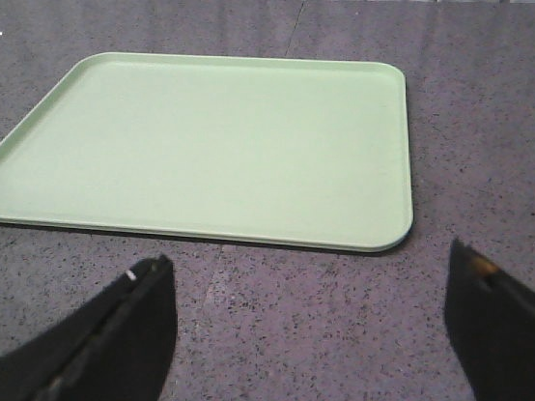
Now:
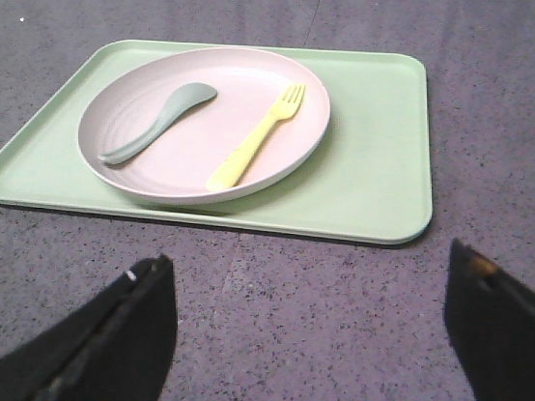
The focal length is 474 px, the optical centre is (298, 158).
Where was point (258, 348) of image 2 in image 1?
[241, 360]
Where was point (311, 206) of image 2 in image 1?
[293, 215]
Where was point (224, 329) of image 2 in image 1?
[206, 342]
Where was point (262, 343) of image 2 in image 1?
[244, 355]
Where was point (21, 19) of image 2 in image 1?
[0, 33]
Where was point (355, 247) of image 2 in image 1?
[337, 256]
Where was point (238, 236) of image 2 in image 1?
[219, 247]
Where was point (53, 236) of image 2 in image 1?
[32, 252]
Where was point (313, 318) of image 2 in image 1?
[296, 328]
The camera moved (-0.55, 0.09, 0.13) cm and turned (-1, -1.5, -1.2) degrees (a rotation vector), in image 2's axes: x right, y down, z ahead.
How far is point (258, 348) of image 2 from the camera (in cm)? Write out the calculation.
In image 1: (241, 360)
Lens distortion: small
With the camera's turn undone = (241, 360) rotated by (1, 1.5, 1.2) degrees = (250, 349)
Disparity in x = 250 − 258 = -8 px, too small to triangulate
Estimated depth ≈ 29.5 cm
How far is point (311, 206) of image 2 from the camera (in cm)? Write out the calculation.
In image 1: (293, 215)
Lens distortion: small
With the camera's turn undone = (293, 215) rotated by (1, 1.5, 1.2) degrees = (304, 207)
Disparity in x = 304 − 311 = -7 px, too small to triangulate
Estimated depth ≈ 37.7 cm
